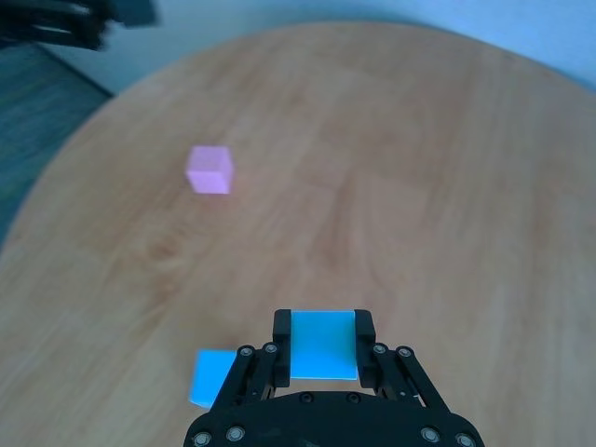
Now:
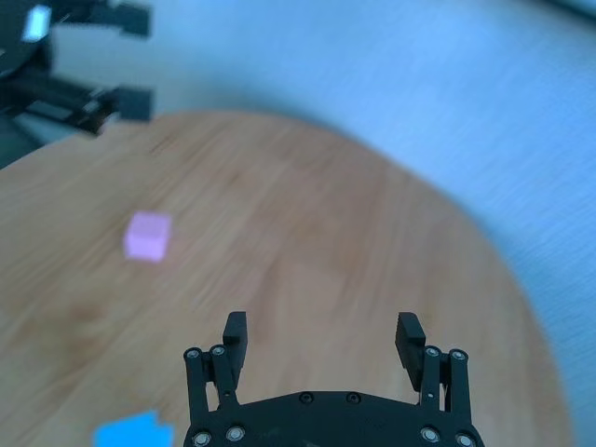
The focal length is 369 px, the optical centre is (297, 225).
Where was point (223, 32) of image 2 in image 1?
out of view
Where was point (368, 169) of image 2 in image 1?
[454, 59]
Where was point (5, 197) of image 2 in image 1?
[84, 153]
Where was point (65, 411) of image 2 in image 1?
[155, 339]
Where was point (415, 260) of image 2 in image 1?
[523, 158]
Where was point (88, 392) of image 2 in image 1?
[173, 322]
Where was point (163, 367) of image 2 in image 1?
[239, 296]
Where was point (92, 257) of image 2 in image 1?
[163, 198]
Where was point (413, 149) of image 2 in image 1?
[513, 20]
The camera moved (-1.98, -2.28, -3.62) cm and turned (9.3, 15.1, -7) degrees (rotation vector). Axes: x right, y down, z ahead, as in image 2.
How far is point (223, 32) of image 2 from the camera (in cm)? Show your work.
Match in image 1: out of view, so can't triangulate
Depth by eye ≈ 58.4 cm
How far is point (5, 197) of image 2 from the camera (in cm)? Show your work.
Match in image 1: (84, 153)
Lens distortion: small
Corrected for the turn = (84, 153) rotated by (-9.3, -15.1, 7) degrees = (-54, 168)
Disparity in x = -54 - 5 = -59 px
Pixels from centre = -54 - 297 = -351 px
Depth = (focal length · move right - pixels from centre · move ahead) / disparity = (369 · (-1.98) - (-351) · (-3.62)) / (-59) = (-730.62 - 1270.62) / (-59) = -2001.24 / (-59) = 33.9 cm
